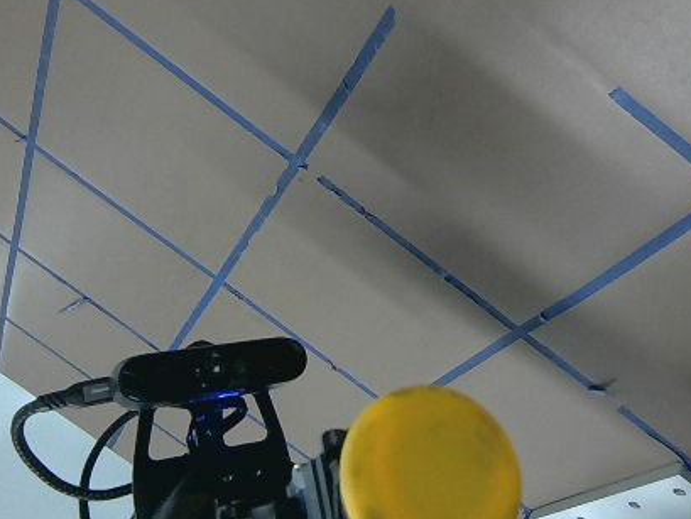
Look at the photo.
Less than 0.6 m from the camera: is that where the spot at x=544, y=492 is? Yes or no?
No.
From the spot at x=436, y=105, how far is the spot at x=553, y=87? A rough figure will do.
Approximately 9 cm.
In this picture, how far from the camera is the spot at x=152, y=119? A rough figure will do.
Approximately 71 cm.
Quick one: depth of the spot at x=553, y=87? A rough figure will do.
Approximately 49 cm.
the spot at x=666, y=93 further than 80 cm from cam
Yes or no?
No.
